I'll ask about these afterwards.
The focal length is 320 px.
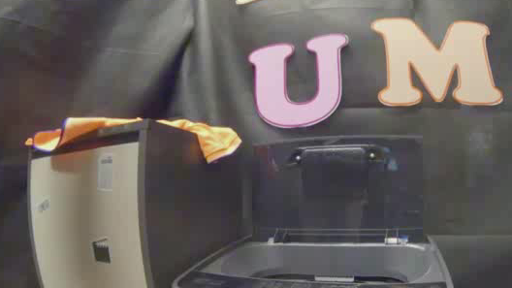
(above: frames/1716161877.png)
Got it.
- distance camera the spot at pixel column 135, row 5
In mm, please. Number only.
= 884
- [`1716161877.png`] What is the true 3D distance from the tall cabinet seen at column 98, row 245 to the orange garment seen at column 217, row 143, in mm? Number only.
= 293
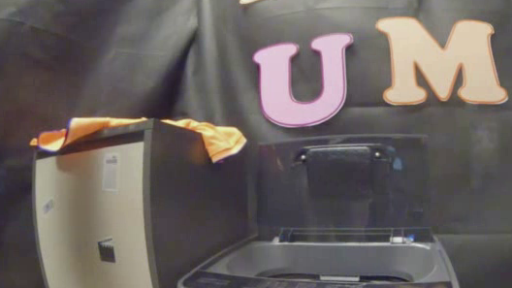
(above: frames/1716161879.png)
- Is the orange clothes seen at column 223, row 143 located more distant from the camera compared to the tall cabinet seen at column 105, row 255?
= Yes
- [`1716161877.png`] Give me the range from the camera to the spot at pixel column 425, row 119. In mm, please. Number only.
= 701
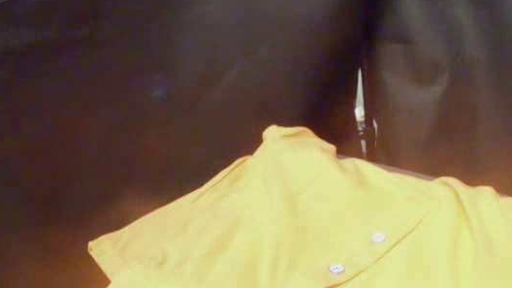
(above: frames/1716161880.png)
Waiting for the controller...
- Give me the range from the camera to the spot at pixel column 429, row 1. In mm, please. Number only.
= 386
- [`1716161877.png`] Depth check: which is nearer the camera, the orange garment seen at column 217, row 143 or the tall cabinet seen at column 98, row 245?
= tall cabinet
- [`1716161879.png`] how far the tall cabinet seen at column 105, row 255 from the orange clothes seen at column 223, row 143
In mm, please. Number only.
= 304
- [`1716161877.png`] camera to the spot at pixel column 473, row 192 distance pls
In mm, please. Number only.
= 627
